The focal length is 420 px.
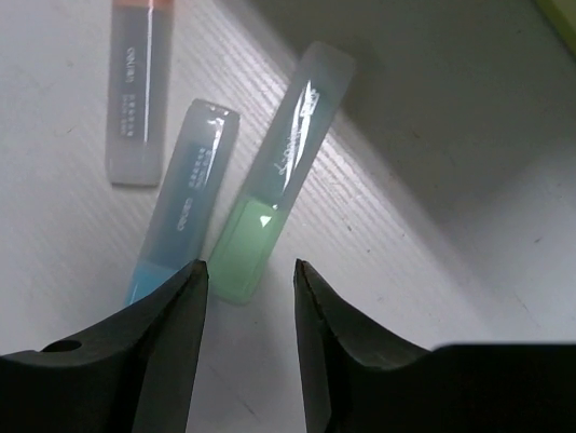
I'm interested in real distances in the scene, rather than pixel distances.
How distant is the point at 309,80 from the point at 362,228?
0.071 metres

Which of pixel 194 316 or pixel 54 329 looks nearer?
pixel 194 316

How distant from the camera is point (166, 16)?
0.177 m

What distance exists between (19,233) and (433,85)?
0.198 m

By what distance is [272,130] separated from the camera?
0.190 m

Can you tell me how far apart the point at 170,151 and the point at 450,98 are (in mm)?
129

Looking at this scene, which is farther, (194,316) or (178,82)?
(178,82)

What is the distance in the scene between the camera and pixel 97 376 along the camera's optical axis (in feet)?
0.179

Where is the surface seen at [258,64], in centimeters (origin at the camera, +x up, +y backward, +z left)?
(6.8, -18.8, 1.3)

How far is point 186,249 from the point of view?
0.182 metres

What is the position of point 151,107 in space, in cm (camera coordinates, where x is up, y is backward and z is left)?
(4.8, -18.3, 6.0)

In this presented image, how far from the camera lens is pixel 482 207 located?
0.654ft

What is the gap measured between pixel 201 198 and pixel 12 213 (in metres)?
0.085

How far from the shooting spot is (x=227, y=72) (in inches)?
7.38

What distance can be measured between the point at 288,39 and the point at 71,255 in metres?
0.137

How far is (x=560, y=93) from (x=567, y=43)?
0.072ft

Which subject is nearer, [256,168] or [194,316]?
[194,316]

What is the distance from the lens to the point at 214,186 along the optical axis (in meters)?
0.188

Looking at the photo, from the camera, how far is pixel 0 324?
18.3cm

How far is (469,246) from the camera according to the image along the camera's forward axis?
19.9 cm

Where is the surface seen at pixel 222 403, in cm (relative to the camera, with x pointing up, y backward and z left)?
(-8.7, -19.3, 3.0)
